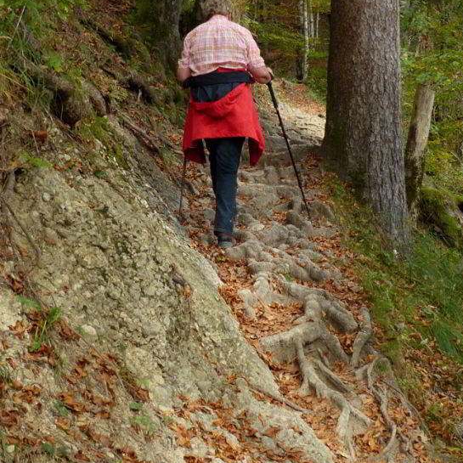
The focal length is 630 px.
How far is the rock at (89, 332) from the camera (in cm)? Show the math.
Edge pixels: (80, 327), (97, 336)
Real size ≈ 12.2 cm
Size in the image = sqrt((97 - 80)^2 + (336 - 327)^2) = 19 px
Distance = focal length * real size / size in the image = 630 * 12.2 / 19 = 404.5 cm
